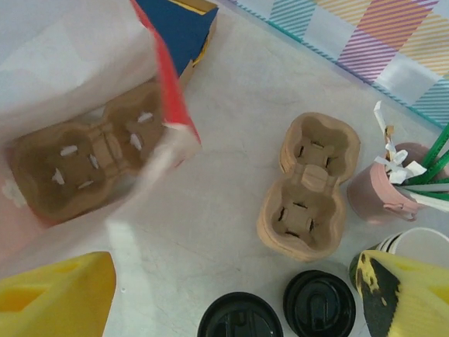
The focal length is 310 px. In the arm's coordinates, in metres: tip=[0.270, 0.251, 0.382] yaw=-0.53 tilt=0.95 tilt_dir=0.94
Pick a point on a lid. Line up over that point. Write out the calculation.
Lid: pixel (239, 314)
Spot straight below the gripper: (200, 301)
Error right in the image ≈ 0.036 m
Error up in the image ≈ -0.015 m
Image right, in the arm's axes = (cos(yaw), sin(yaw)) = (cos(-0.53), sin(-0.53)) = (0.863, -0.506)
Image up, in the arm's axes = (-sin(yaw), cos(yaw)) = (0.506, 0.863)
Move = error right × image right + error up × image up = 0.036 × (0.863, -0.506) + (-0.015) × (0.506, 0.863) = (0.023, -0.031) m
Target = tip + move = (0.270, 0.251) + (0.023, -0.031) = (0.293, 0.220) m
Distance to move = √(0.023² + (-0.031)²) = 0.039 m
Lined up already (within 0.02 m)? 0.039 ≥ 0.02, so no
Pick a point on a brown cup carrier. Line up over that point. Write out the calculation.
Brown cup carrier: pixel (301, 222)
Spot straight below the gripper: (200, 301)
Error right in the image ≈ 0.139 m
Error up in the image ≈ 0.101 m
Image right, in the arm's axes = (cos(yaw), sin(yaw)) = (cos(-0.53), sin(-0.53)) = (0.863, -0.506)
Image up, in the arm's axes = (-sin(yaw), cos(yaw)) = (0.506, 0.863)
Move = error right × image right + error up × image up = 0.139 × (0.863, -0.506) + 0.101 × (0.506, 0.863) = (0.171, 0.017) m
Target = tip + move = (0.270, 0.251) + (0.171, 0.017) = (0.441, 0.268) m
Distance to move = √(0.171² + 0.017²) = 0.172 m
Lined up already (within 0.02 m)? 0.172 ≥ 0.02, so no
